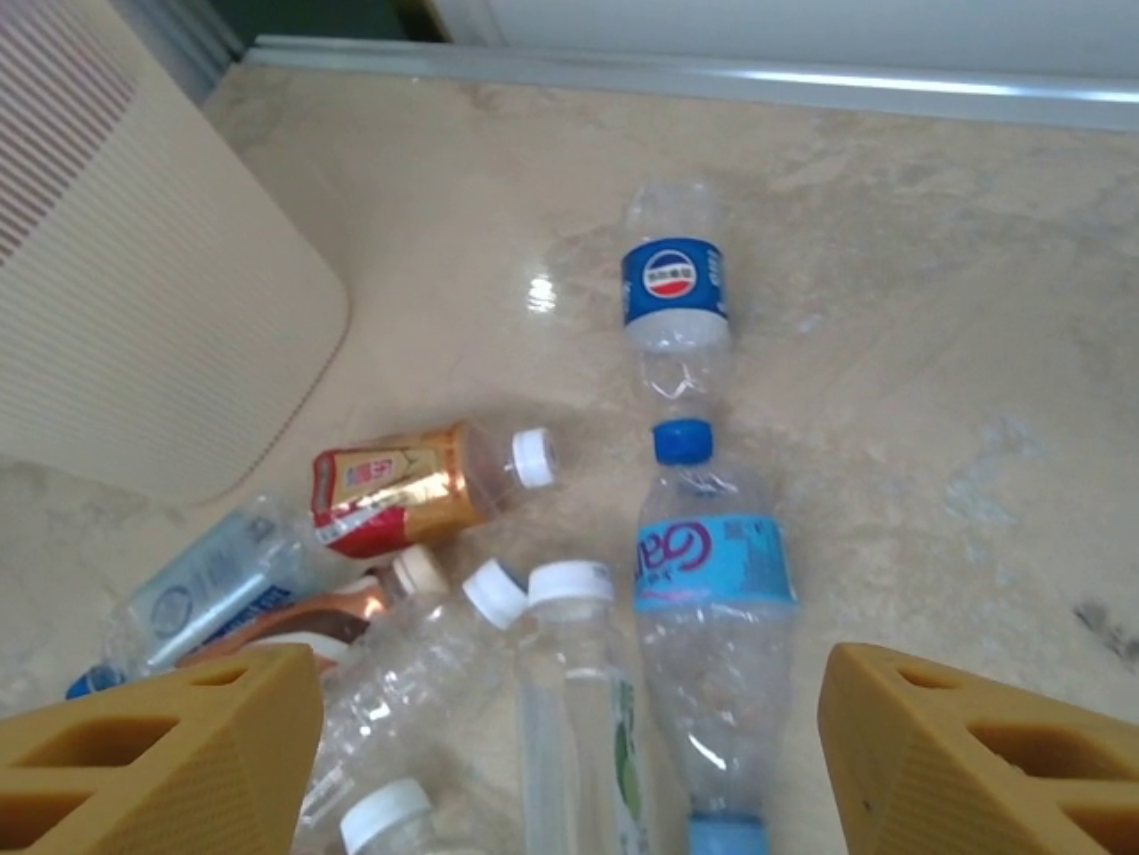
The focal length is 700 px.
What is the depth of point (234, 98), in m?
0.679
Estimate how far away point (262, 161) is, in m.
0.619
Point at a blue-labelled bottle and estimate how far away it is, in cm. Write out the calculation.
Location: (718, 606)
Endpoints: (639, 636), (791, 636)
Size in the image = 791 - 639 = 152 px
Real size ≈ 6.5 cm
Distance from the camera = focal length × real size / size in the image = 700 × 6.5 / 152 = 29.9 cm
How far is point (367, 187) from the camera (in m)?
0.559
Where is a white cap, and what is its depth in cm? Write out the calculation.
Location: (495, 595)
Endpoints: (475, 573), (519, 617)
Size in the image = √((519 - 475)² + (617 - 573)²) = 62 px
Real size ≈ 3.0 cm
Distance from the camera = focal length × real size / size in the image = 700 × 3.0 / 62 = 33.9 cm
